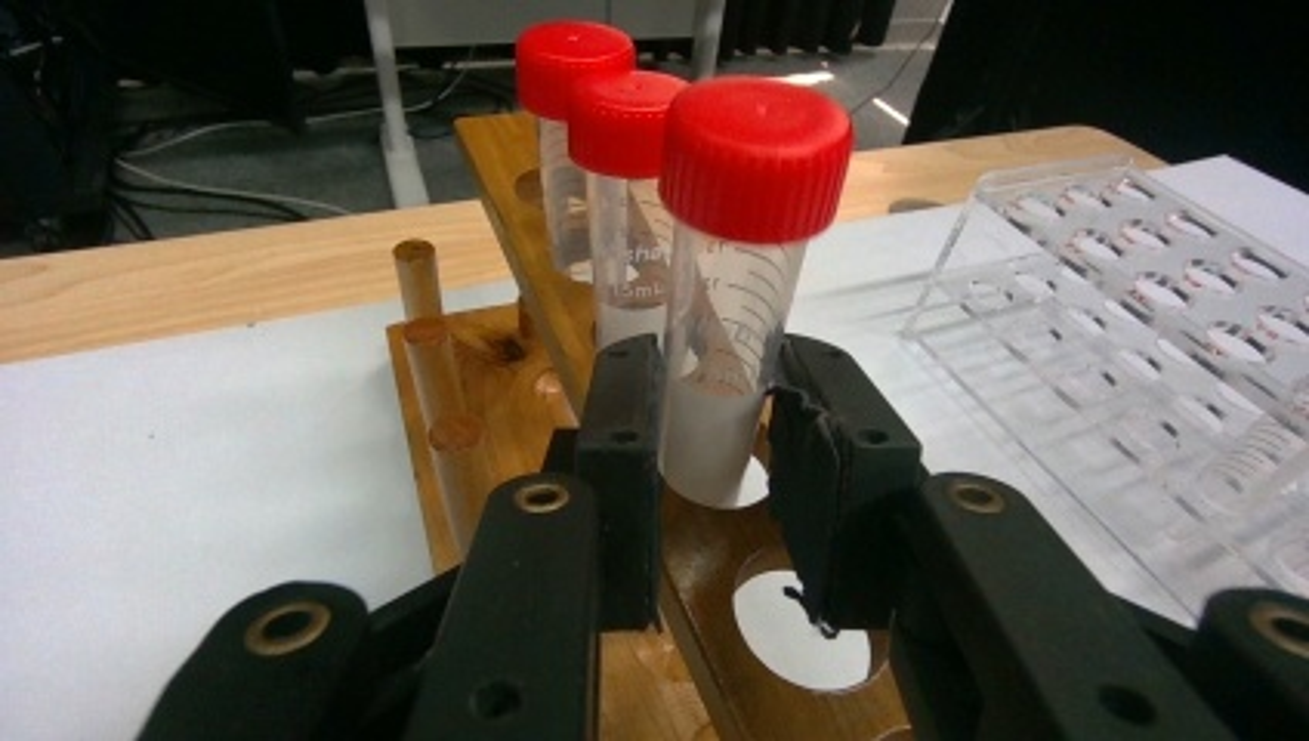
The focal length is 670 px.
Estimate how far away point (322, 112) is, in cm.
168.1
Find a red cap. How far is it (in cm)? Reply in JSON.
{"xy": [757, 131], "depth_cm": 6.4}
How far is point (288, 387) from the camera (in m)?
0.226
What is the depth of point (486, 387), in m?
0.215
